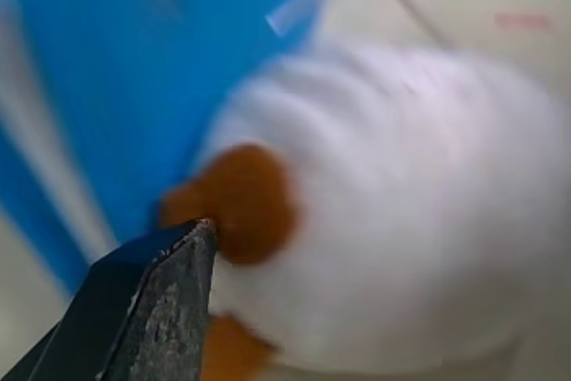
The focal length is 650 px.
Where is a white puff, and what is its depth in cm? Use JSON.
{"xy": [437, 164], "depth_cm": 11.1}
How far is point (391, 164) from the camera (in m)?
0.110
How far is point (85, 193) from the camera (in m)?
0.097
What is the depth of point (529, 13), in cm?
24.6
